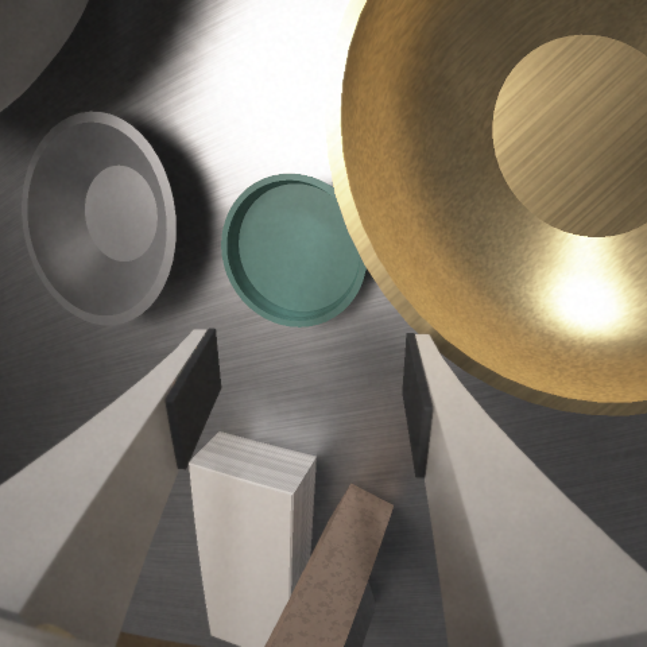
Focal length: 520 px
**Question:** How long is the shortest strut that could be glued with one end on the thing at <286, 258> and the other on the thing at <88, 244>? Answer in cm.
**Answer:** 1.7

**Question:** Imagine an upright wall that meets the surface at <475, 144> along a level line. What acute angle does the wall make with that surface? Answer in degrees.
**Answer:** 60

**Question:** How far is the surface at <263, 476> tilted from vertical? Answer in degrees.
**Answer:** 0

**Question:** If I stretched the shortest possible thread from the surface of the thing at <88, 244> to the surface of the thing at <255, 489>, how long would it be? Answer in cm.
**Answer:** 6.1

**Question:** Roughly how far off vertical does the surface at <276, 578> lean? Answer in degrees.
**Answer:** 90

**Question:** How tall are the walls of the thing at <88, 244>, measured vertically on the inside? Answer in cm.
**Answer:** 1.9

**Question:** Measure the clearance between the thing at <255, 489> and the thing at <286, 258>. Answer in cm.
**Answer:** 5.8

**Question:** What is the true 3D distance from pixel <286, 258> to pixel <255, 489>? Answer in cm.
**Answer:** 8.9

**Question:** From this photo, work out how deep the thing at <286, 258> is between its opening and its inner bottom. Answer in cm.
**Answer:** 0.6

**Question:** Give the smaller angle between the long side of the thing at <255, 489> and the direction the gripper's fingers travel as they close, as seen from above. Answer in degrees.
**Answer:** 86

